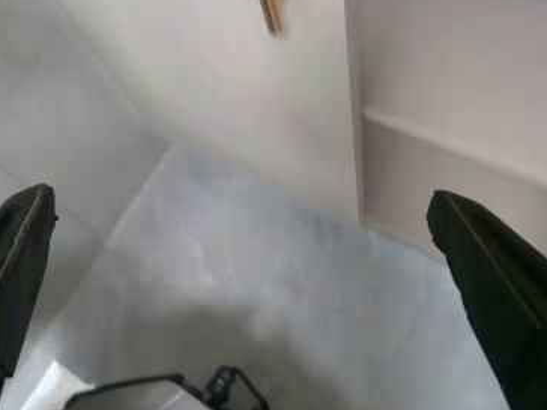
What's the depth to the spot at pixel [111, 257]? Approx. 1014 millimetres
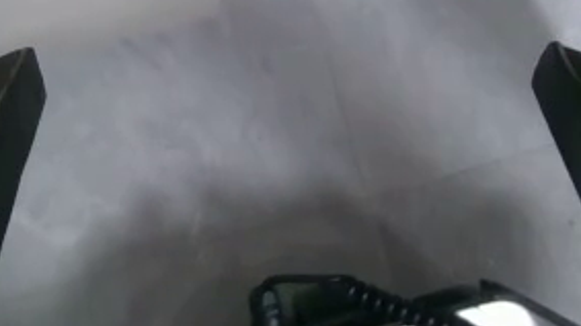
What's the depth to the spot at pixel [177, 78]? Approx. 738 millimetres
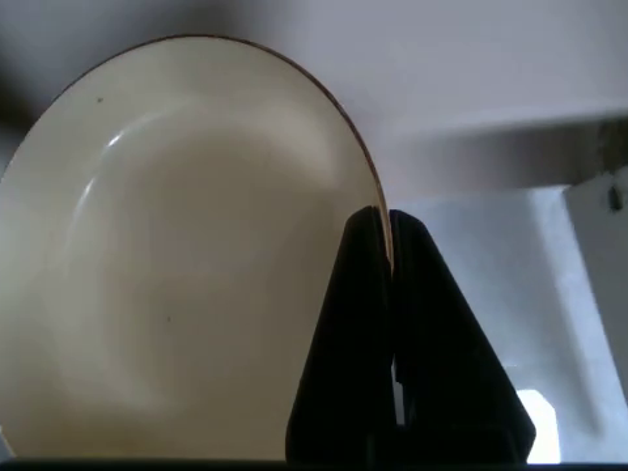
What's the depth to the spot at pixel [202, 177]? Approx. 191 millimetres
